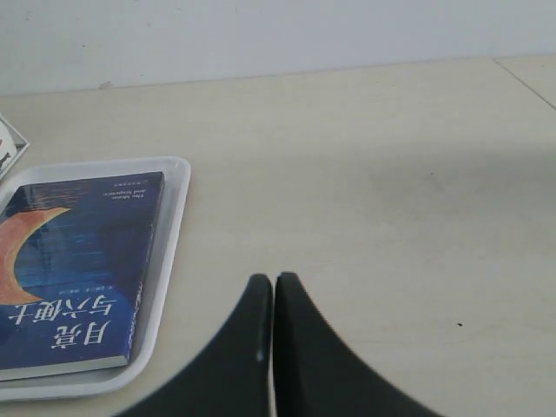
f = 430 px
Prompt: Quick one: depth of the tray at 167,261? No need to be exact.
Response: About 14 inches

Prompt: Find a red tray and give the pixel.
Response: Can't see any red tray

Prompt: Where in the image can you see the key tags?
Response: Key tags not visible

